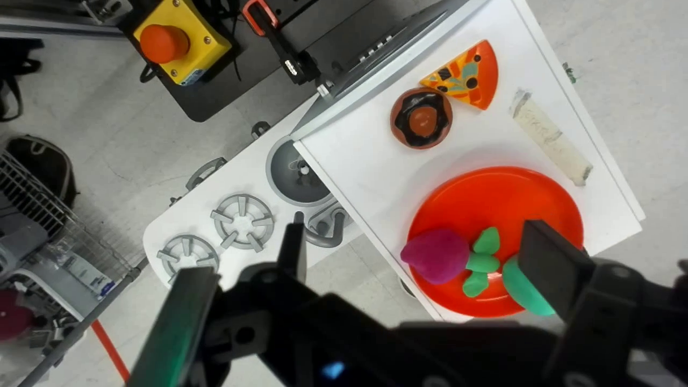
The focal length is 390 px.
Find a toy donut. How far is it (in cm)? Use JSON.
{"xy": [421, 120], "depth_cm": 37.5}
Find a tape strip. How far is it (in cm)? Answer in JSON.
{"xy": [554, 137], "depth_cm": 39.6}
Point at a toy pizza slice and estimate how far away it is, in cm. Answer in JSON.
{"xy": [470, 74], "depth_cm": 36.5}
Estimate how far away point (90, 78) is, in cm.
121.1
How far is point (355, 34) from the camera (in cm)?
108.5
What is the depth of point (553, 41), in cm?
110.5
